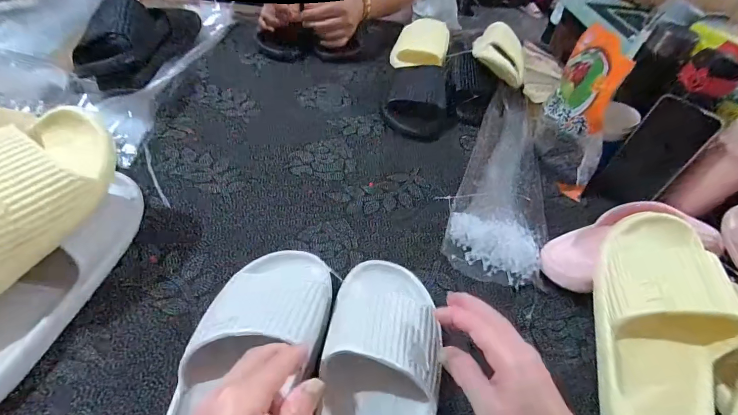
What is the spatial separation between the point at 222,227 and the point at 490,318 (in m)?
0.324

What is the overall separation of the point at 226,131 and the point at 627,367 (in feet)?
1.905

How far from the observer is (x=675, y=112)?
483mm

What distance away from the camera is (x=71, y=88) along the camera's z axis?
0.577 m

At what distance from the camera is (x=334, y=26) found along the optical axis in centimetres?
72.4

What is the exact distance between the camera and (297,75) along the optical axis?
716 mm

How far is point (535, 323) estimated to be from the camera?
16.53 inches

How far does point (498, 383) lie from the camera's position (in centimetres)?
28.1

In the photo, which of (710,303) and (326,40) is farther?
(326,40)

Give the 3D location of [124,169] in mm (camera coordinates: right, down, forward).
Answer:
(-315, -49, 492)

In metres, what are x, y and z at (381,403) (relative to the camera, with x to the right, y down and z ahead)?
(0.011, 0.173, 0.332)

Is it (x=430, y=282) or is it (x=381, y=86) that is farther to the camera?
(x=381, y=86)

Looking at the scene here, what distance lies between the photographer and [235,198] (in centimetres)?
49.6

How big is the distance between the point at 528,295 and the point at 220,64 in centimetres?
64.1

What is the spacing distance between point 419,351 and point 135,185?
0.390 m

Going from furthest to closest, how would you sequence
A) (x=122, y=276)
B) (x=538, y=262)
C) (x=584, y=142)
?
(x=584, y=142) → (x=538, y=262) → (x=122, y=276)

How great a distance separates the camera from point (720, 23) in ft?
3.342

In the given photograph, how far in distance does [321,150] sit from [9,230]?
35.9cm

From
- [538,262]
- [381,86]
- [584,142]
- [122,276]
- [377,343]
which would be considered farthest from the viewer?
[381,86]

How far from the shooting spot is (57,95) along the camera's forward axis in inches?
21.83

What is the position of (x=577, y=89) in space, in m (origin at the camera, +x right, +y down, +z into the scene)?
(0.292, -0.165, 0.519)

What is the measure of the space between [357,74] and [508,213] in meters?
0.408

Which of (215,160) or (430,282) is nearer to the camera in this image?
(430,282)
